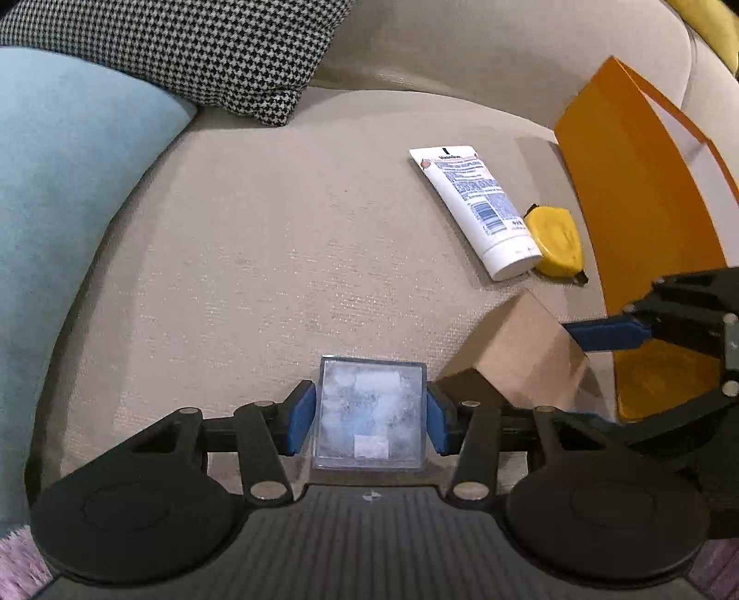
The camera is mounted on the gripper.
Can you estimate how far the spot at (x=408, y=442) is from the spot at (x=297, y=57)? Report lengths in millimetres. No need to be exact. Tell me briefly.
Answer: I get 271 mm.
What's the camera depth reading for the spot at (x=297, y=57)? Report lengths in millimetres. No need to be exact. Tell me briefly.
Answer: Looks like 206 mm.
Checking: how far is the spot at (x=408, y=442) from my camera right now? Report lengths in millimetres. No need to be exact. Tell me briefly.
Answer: 133 mm or so.
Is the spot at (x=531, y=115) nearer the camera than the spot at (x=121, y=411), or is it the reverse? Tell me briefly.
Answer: The spot at (x=121, y=411), I think.
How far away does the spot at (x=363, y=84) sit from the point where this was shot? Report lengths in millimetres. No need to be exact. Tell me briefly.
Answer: 297 mm.
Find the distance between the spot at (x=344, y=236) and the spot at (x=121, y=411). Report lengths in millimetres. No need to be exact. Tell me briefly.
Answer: Approximately 184 mm.
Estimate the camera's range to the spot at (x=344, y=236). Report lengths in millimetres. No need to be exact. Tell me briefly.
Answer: I'd say 223 mm.
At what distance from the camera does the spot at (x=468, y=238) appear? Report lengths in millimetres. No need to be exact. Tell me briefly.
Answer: It's roughly 219 mm from the lens.
